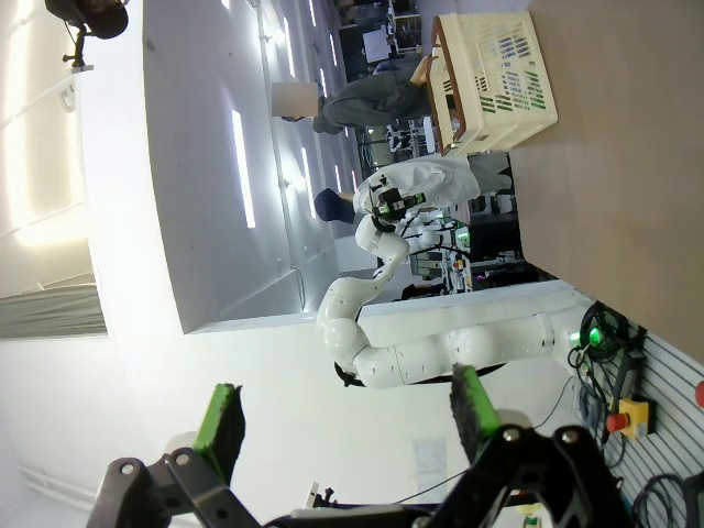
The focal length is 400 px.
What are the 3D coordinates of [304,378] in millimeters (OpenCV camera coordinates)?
(-235, 567, 2029)

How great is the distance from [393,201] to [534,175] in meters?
0.406

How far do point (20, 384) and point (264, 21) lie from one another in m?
4.302

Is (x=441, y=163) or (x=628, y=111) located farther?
(x=441, y=163)

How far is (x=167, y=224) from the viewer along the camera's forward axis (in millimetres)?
2106

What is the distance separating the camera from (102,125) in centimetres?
197.1

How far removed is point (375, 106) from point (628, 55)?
1.496 meters

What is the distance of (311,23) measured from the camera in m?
5.102

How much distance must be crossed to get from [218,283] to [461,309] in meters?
1.607

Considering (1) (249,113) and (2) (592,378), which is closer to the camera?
(2) (592,378)

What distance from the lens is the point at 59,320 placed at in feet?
7.297

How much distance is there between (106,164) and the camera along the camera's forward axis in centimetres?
199.8

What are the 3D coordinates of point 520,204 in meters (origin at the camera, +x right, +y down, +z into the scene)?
(0.491, -0.193, 1.043)

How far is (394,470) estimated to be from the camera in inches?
81.25

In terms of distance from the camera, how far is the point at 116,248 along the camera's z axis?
6.740ft

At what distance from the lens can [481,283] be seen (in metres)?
3.538

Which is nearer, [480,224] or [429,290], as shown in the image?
[480,224]
